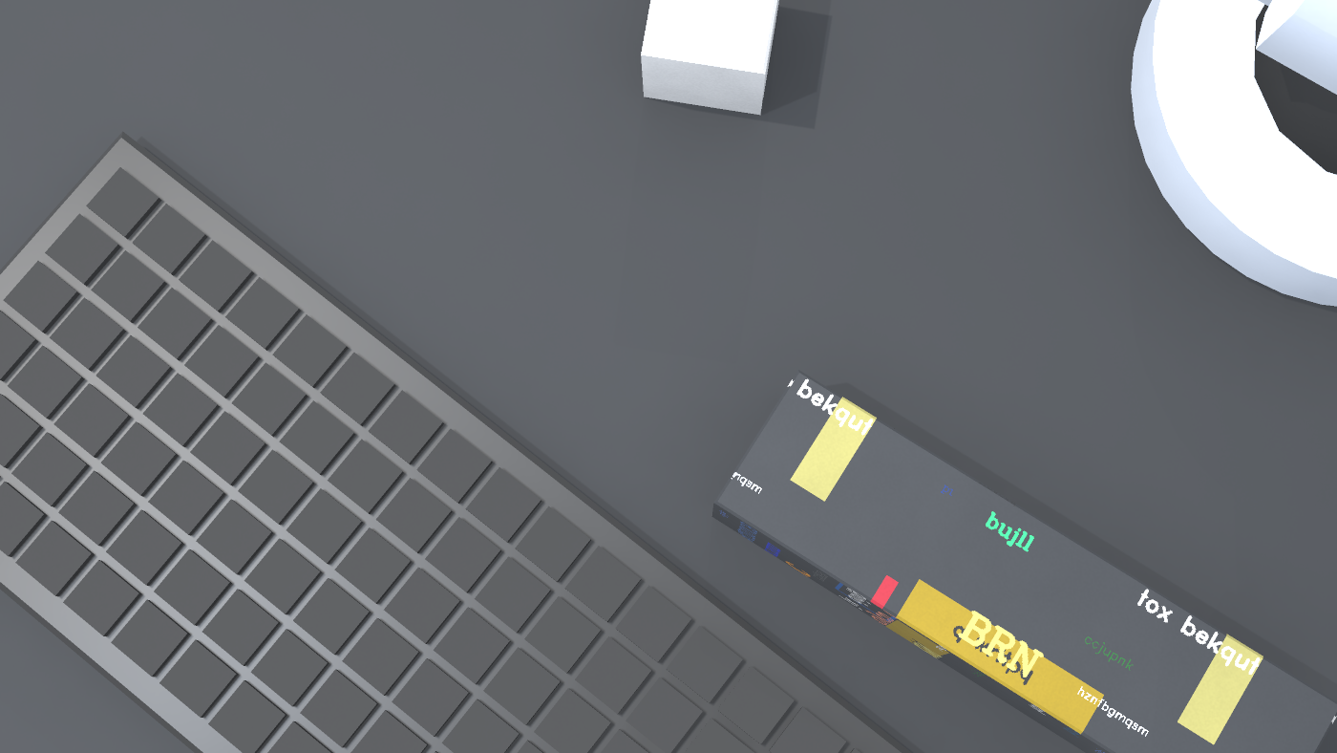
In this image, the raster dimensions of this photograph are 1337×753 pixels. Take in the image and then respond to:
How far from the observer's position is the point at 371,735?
0.520m

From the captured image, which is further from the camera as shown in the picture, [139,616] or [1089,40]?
[1089,40]

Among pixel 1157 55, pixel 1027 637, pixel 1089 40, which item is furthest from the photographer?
pixel 1089 40

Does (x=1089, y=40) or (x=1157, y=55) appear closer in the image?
(x=1157, y=55)

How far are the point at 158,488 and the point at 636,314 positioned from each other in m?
0.155

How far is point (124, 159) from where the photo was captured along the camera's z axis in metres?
0.558

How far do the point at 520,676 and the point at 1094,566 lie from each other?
6.63 inches

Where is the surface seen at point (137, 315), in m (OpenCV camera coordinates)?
(-0.162, -0.019, 0.547)

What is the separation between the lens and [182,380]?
1.776 ft

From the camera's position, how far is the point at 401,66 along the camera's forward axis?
57.8 centimetres

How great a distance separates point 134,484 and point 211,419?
0.096ft

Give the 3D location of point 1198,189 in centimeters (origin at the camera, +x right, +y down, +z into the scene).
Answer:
(15.9, -5.6, 53.8)

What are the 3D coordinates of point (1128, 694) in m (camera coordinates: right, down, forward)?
(0.129, 0.089, 0.502)

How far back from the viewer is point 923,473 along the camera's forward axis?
51.5 centimetres

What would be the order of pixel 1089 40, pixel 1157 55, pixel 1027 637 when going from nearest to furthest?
pixel 1027 637, pixel 1157 55, pixel 1089 40

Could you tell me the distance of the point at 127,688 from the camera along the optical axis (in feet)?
1.727

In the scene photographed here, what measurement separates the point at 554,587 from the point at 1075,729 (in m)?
0.155

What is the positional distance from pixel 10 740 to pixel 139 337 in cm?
12.7

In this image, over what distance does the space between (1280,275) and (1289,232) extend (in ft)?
0.066

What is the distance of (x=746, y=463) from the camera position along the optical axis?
1.693 feet

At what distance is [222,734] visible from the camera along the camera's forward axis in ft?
1.708

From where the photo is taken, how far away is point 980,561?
510mm
